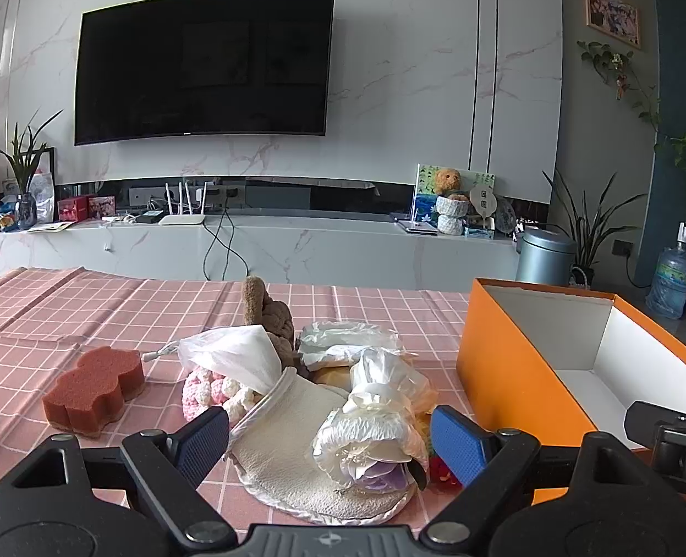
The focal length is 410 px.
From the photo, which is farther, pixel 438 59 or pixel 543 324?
pixel 438 59

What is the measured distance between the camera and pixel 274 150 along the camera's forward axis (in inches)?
71.42

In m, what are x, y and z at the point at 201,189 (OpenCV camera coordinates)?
(-0.651, -0.419, 1.800)

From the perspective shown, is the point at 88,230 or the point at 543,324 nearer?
the point at 543,324

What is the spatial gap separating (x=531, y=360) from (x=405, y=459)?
11.1 cm

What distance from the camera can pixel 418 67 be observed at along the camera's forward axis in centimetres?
172.1

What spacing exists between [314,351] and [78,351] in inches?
12.63

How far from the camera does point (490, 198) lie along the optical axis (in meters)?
1.858

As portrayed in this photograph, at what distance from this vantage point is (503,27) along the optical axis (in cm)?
165.4

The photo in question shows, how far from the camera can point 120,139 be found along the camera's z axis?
1.663m

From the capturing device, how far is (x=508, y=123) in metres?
1.811

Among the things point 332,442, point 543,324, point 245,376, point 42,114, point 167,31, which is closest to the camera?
point 332,442

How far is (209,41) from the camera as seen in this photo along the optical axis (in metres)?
1.538

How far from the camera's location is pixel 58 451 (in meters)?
0.070

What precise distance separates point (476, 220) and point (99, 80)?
1917 mm

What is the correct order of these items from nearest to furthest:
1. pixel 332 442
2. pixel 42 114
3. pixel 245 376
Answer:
pixel 332 442 < pixel 245 376 < pixel 42 114

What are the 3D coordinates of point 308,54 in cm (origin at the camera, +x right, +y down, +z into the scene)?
(-14.1, -97.4, 158.7)

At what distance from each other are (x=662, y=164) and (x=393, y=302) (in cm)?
232.8

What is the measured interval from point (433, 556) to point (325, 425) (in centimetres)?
23.6

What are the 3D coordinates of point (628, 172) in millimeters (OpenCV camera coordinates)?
(1651, -650, 1914)

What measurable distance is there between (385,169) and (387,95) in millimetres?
352

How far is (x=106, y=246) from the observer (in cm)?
163.3

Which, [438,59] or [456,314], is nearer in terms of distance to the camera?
[456,314]
